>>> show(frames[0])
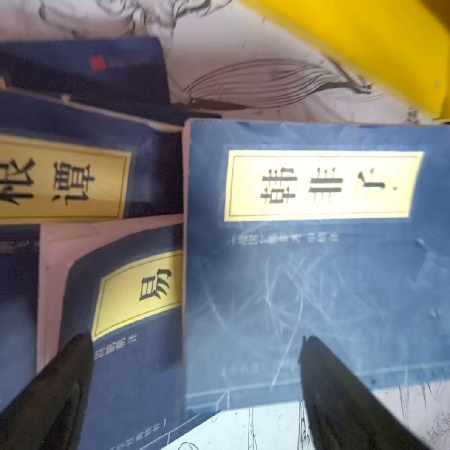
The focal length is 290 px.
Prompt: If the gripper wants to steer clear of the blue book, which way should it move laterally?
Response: left

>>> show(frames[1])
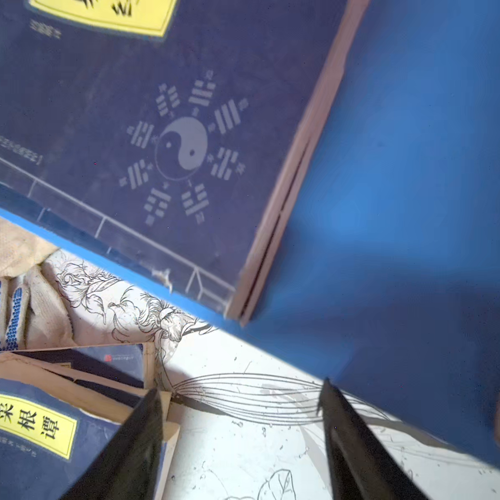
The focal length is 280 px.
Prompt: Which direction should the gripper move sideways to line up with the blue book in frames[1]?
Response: left

